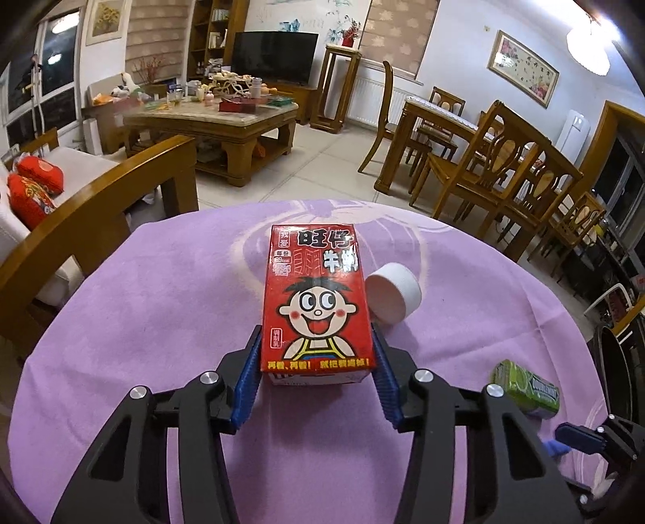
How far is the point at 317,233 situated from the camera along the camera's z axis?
0.148 m

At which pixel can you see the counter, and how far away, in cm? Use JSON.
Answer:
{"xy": [161, 302], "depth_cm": 13.5}

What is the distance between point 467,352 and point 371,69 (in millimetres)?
3444

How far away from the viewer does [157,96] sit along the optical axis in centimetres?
185.9

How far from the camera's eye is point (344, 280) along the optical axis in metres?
0.130

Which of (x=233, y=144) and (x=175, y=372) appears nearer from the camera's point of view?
(x=175, y=372)

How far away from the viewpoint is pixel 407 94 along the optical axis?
2.415 metres

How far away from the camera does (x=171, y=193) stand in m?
0.743

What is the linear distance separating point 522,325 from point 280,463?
0.782ft

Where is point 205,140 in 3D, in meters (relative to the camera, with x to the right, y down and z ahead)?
(-0.728, -0.841, 1.348)

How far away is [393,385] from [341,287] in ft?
0.194

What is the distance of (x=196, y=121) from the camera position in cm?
122.3

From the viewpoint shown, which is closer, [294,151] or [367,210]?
[367,210]

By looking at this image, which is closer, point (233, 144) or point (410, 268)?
point (410, 268)

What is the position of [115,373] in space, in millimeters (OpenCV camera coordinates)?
(-114, 59, 97)

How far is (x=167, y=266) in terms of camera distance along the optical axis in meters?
0.154

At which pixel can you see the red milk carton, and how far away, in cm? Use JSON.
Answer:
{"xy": [317, 298], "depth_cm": 12.3}

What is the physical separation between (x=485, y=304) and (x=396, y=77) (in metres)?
3.372

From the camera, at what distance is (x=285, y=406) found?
114 millimetres
